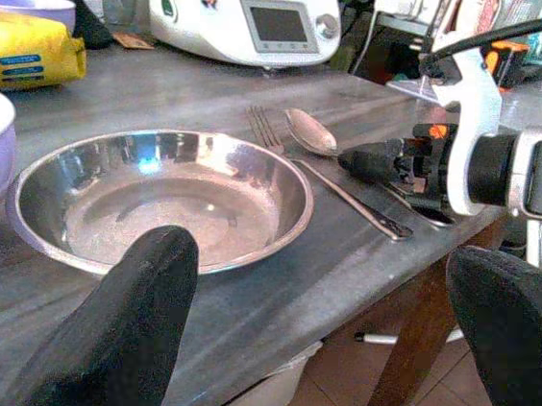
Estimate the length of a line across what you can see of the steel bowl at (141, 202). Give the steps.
Physical span ≈ 15.7 cm
Edge pixels: (7, 205), (312, 199)
Span in pixels = √((312 - 7)² + (205 - 199)²) = 305 px
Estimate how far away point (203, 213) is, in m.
0.249
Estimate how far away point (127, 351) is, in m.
0.063
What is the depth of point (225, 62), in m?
0.598
